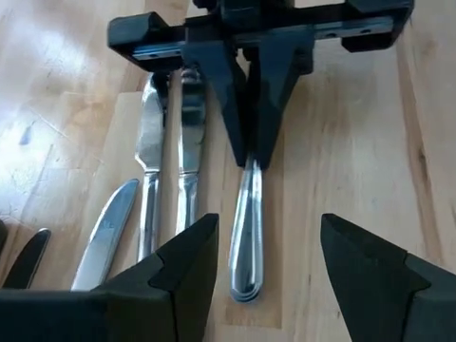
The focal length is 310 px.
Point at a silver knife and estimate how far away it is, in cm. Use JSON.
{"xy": [97, 257], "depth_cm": 19.0}
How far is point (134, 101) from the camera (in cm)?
24.0
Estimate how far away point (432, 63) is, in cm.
21.8
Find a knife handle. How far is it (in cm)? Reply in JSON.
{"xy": [150, 195], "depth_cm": 20.3}
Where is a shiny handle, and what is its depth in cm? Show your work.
Pixel: (245, 248)
Edges: (246, 164), (246, 301)
Span in pixels = 301 - 164 = 137 px
Real span ≈ 8.2 cm
Depth = focal length × real span / span in pixels = 310 × 8.2 / 137 = 18.6 cm
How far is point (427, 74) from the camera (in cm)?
21.5
